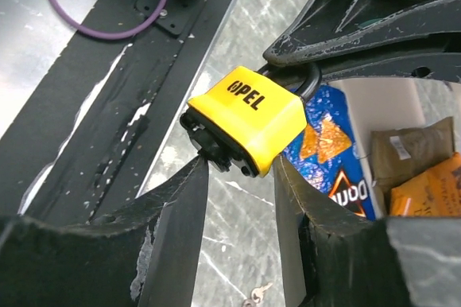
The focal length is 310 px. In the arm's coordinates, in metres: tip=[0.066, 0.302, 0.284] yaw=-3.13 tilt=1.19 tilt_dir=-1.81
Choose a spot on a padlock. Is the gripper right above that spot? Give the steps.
Padlock: pixel (242, 122)
Spot straight below the gripper: (240, 163)
Error right in the picture ≈ -0.010 m
Error up in the picture ≈ 0.014 m
Picture right, in the arm's axes = (cos(yaw), sin(yaw)) = (cos(-3.13), sin(-3.13)) = (-1.000, -0.012)
Picture up, in the arm's axes = (-sin(yaw), cos(yaw)) = (0.012, -1.000)
Move = error right × picture right + error up × picture up = -0.010 × (-1.000, -0.012) + 0.014 × (0.012, -1.000) = (0.010, -0.014) m
Goal = tip + move = (0.066, 0.302) + (0.010, -0.014) = (0.076, 0.288) m
Distance to move = √(0.010² + (-0.014)²) = 0.017 m
Lined up (within 0.02 m)? 0.017 < 0.02, so yes
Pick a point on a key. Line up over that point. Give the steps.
Key: pixel (258, 293)
Spot straight below the gripper: (240, 163)
Error right in the picture ≈ 0.189 m
Error up in the picture ≈ -0.144 m
Picture right, in the arm's axes = (cos(yaw), sin(yaw)) = (cos(-3.13), sin(-3.13)) = (-1.000, -0.012)
Picture up, in the arm's axes = (-sin(yaw), cos(yaw)) = (0.012, -1.000)
Move = error right × picture right + error up × picture up = 0.189 × (-1.000, -0.012) + (-0.144) × (0.012, -1.000) = (-0.191, 0.142) m
Goal = tip + move = (0.066, 0.302) + (-0.191, 0.142) = (-0.125, 0.444) m
Distance to move = √((-0.191)² + 0.142²) = 0.238 m
Lined up before moving (within 0.02 m)? 0.238 ≥ 0.02, so no
